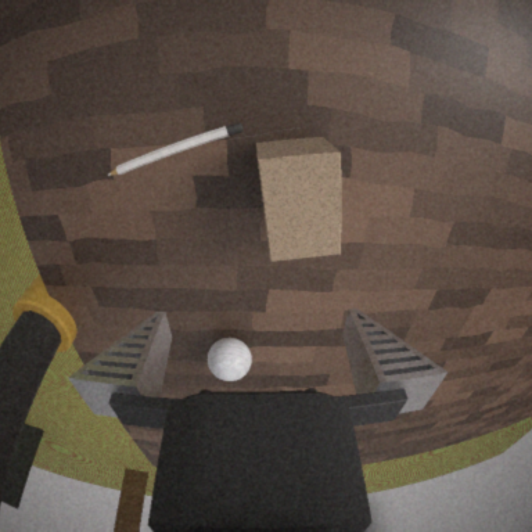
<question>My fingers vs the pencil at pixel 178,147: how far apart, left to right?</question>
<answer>58 millimeters to the left.</answer>
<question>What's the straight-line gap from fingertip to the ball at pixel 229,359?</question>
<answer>164 millimeters.</answer>
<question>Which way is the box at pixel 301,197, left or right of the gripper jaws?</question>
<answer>Right.</answer>
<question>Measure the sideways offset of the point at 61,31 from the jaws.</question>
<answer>151 millimeters to the left.</answer>
